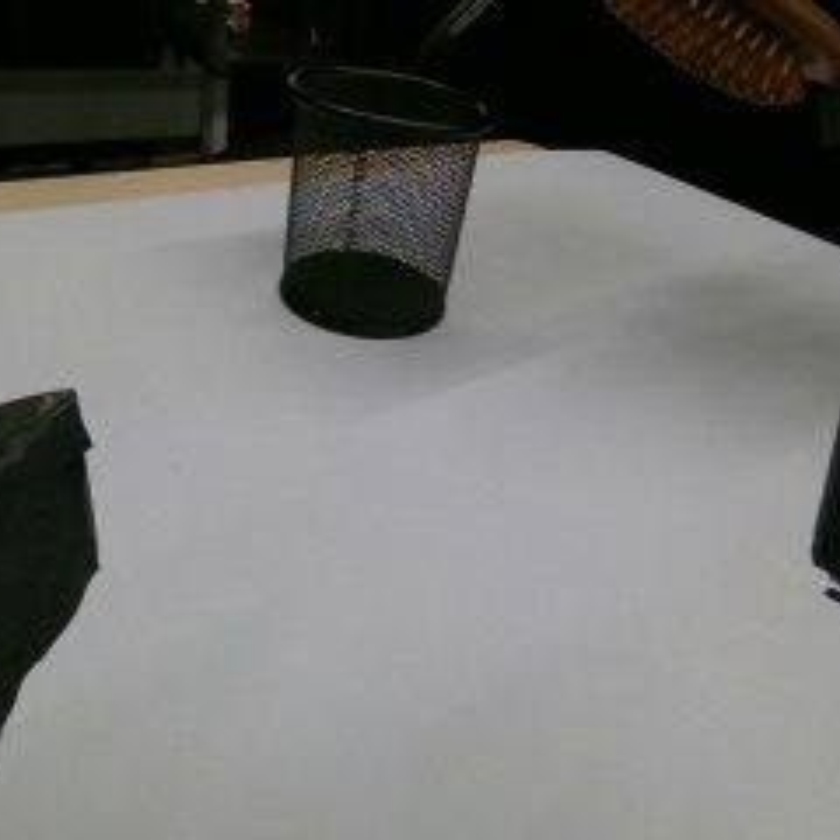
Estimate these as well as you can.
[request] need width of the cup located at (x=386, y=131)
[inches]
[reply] 3.0 inches
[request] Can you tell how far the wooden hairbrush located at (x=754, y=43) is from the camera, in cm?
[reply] 32.1 centimeters
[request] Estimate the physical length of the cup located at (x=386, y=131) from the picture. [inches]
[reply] 5.0 inches
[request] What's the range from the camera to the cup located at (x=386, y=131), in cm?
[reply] 29.6 centimeters
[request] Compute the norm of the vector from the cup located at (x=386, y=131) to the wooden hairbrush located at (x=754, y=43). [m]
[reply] 0.165 meters
